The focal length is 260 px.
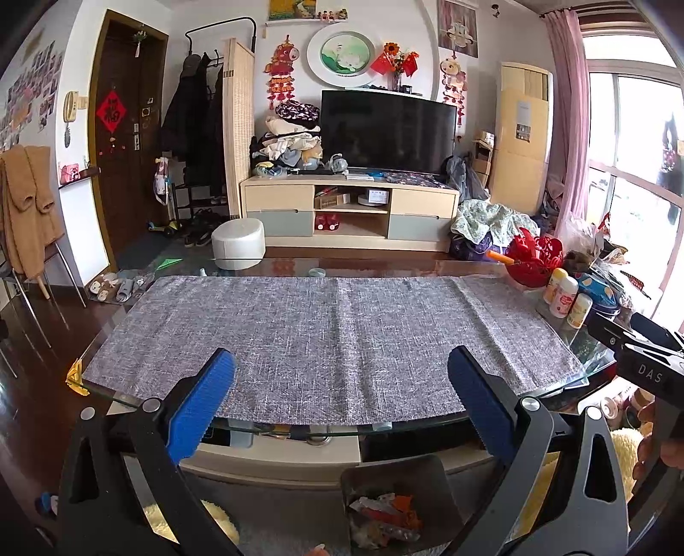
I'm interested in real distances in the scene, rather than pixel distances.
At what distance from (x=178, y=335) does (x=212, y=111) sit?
6.416 ft

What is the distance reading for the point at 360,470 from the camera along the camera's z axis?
0.378m

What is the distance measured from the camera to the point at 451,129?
1.792m

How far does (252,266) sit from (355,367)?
0.447m

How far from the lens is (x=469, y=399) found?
0.286 ft

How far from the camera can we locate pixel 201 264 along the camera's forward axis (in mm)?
709

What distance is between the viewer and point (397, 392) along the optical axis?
36.5cm

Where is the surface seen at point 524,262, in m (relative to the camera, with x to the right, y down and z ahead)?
(0.520, -0.038, 0.626)

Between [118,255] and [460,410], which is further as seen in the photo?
[118,255]

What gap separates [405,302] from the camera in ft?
1.902

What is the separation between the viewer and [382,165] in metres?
1.920

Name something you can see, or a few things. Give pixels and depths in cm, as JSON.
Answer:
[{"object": "bin", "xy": [398, 475], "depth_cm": 36.6}]

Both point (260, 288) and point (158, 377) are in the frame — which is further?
point (260, 288)

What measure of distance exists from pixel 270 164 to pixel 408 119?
111.7 cm

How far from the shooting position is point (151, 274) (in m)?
0.639

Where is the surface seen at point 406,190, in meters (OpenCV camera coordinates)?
(0.416, -0.556, 1.631)

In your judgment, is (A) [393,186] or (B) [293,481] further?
(A) [393,186]

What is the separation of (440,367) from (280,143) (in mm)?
1795
